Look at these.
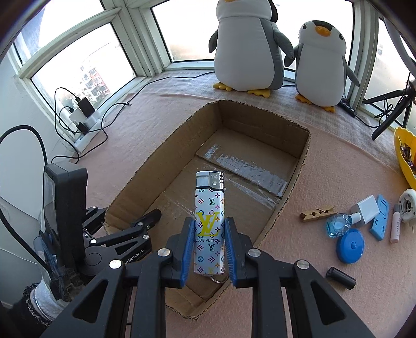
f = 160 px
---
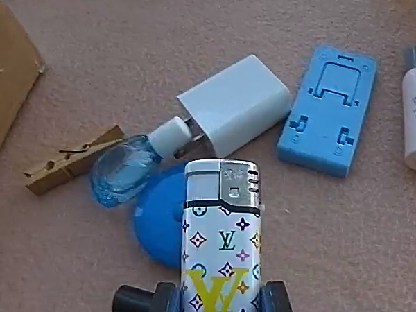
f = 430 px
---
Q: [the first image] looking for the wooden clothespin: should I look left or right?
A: right
